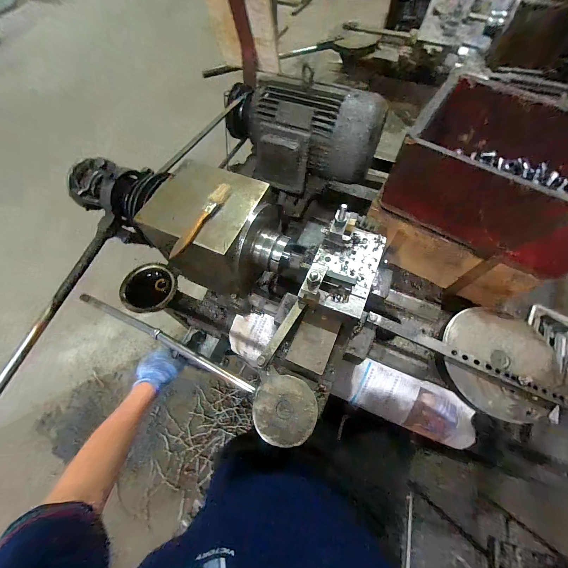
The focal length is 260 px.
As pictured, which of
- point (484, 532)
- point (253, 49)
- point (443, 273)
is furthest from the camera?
point (484, 532)

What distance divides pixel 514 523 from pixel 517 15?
62.86 inches

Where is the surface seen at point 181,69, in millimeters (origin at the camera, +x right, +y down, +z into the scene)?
(-550, -1150, 1401)

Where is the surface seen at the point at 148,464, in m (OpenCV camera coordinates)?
(-0.583, 0.773, 1.123)

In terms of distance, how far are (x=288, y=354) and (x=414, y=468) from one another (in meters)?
1.059

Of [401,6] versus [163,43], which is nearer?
[163,43]

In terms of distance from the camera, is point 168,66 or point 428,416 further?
point 168,66

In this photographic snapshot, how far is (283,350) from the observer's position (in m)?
0.466

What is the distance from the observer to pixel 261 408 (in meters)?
0.408

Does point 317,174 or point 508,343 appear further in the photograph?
point 317,174

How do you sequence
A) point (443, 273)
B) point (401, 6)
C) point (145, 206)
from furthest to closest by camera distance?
point (401, 6), point (443, 273), point (145, 206)

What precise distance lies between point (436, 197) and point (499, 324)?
0.872ft

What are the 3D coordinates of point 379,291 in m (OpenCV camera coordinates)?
(0.188, 0.015, 0.516)

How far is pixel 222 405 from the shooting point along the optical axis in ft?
3.992

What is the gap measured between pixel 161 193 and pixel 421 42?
100.2 cm

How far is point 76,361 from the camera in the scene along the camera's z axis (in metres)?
1.378

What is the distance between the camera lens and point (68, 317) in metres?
1.270

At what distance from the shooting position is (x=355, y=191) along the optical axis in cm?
83.8

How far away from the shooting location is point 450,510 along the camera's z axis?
40.87 inches

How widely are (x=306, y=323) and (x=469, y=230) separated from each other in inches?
14.61

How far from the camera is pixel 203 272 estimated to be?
0.643 meters

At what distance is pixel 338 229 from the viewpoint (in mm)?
480

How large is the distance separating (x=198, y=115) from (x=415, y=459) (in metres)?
2.118
